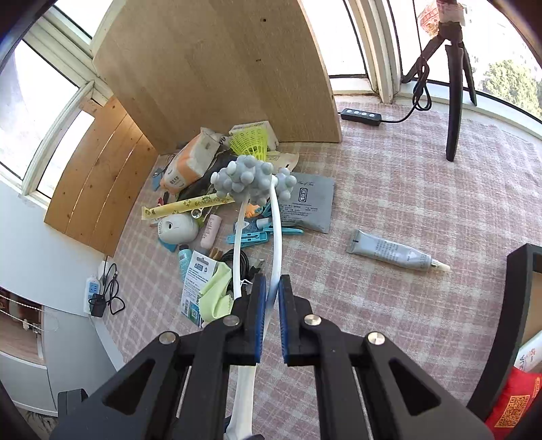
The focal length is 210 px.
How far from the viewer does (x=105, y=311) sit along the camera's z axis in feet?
1.38

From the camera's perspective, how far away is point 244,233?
0.28 meters

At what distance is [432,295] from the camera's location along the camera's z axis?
16.2 centimetres

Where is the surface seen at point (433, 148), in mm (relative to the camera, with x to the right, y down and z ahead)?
(227, -109, 213)

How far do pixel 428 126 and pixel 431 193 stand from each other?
124 mm

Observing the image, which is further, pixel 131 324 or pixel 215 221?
pixel 131 324

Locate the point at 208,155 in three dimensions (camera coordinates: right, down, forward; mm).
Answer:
(-105, -117, 326)

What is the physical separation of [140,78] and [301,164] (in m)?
0.40

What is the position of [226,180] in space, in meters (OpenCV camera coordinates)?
(-0.028, -0.028, 0.127)

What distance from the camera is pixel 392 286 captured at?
7.39 inches

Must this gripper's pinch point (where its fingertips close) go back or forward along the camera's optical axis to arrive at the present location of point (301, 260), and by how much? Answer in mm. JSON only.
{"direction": "forward", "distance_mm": 117}

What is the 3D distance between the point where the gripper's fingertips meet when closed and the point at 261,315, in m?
0.04

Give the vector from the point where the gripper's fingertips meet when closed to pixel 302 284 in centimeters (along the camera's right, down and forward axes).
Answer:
(3.4, 3.2, 10.5)

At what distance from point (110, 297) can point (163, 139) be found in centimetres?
45.7

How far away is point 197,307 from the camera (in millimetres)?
272

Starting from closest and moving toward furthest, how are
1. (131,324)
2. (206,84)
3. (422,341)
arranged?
(422,341) → (206,84) → (131,324)

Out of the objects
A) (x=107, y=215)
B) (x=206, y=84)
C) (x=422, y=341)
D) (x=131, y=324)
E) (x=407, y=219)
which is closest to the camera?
(x=422, y=341)

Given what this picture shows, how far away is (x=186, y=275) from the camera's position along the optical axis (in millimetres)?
296

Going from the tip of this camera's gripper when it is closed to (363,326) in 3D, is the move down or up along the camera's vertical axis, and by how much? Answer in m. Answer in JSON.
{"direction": "down", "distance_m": 0.069}

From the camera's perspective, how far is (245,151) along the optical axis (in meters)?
0.28

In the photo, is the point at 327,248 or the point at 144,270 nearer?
the point at 327,248

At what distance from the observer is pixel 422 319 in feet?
0.52

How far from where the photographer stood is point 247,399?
10.5 cm

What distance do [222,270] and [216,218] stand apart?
84 millimetres

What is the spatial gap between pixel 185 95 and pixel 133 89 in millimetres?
186

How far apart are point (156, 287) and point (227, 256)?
18.8 cm

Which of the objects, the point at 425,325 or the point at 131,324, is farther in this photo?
the point at 131,324
